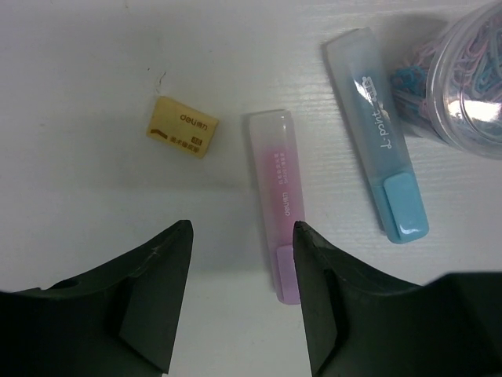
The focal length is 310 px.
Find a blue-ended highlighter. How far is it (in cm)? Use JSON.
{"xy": [356, 66], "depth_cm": 14.9}
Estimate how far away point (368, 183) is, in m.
0.176
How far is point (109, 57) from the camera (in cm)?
15.9
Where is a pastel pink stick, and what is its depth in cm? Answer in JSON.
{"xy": [271, 129], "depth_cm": 16.4}
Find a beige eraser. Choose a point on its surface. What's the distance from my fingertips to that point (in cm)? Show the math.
Where the fingertips would meet: at (241, 226), depth ~ 14.9 cm
Beige eraser: at (180, 126), depth ~ 15.8 cm
Ahead = object depth - fingertip depth = 15.8 - 14.9 = 0.9 cm
Right of the fingertips ~ -3.1 cm
Down from the fingertips ~ -5.0 cm
Distance = sqrt(ahead**2 + right**2 + down**2) = sqrt(0.9**2 + (-3.1)**2 + (-5.0)**2) = 6.0 cm
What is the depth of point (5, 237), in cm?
19.8
